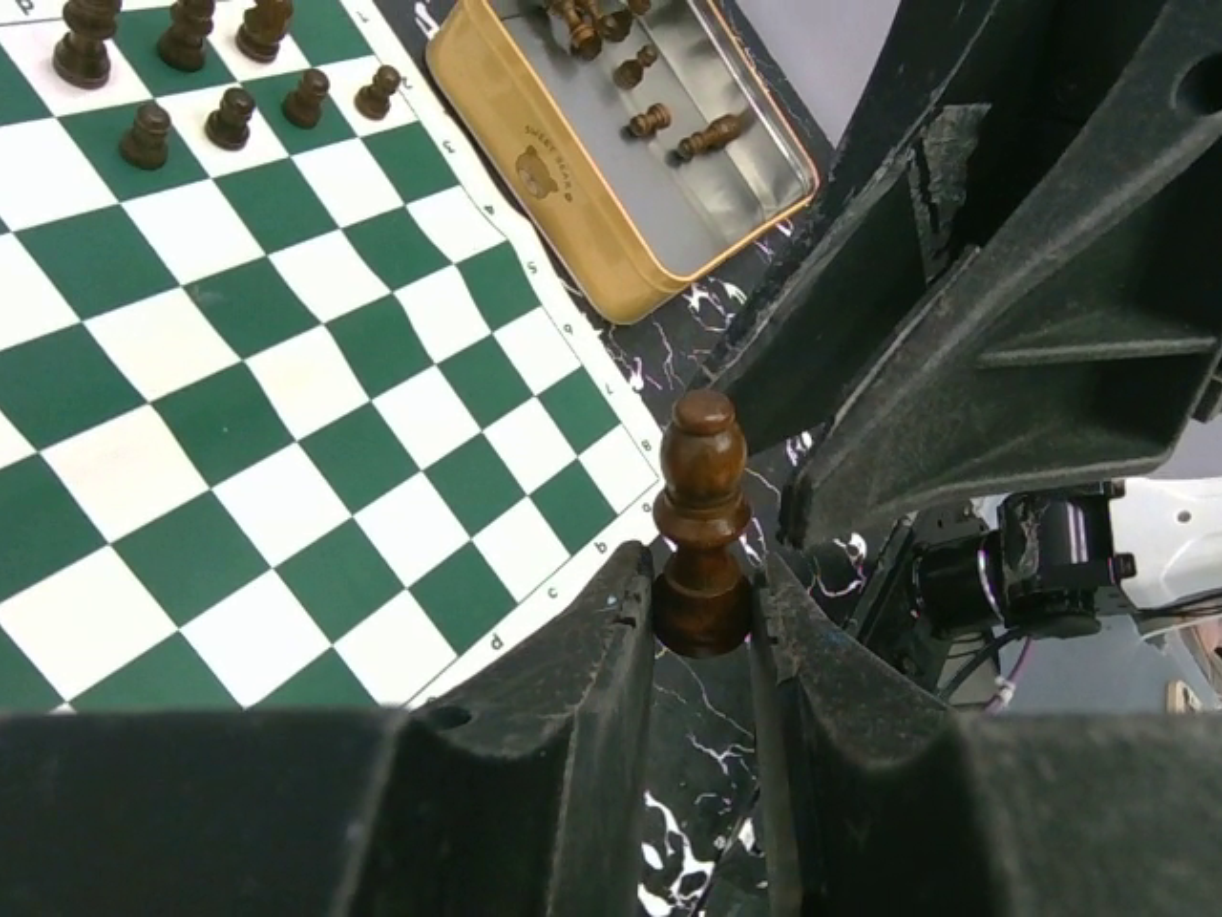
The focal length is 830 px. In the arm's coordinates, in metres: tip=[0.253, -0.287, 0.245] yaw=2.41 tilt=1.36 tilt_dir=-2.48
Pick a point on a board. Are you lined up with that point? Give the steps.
Board: at (287, 447)
Spot straight below the gripper: (702, 565)
Gap right in the image ≈ -0.026 m
Gap up in the image ≈ 0.095 m
Image right, in the arm's axes = (cos(yaw), sin(yaw)) = (cos(2.41), sin(2.41)) = (-0.744, 0.668)
Image up, in the arm's axes = (-sin(yaw), cos(yaw)) = (-0.668, -0.744)
Move = gap right × image right + gap up × image up = -0.026 × (-0.744, 0.668) + 0.095 × (-0.668, -0.744) = (-0.044, -0.088) m
Goal = tip + move = (0.253, -0.287) + (-0.044, -0.088) = (0.209, -0.375) m
Length of the move = √((-0.044)² + (-0.088)²) = 0.098 m
Lined up (within 0.02 m)? 0.098 ≥ 0.02, so no
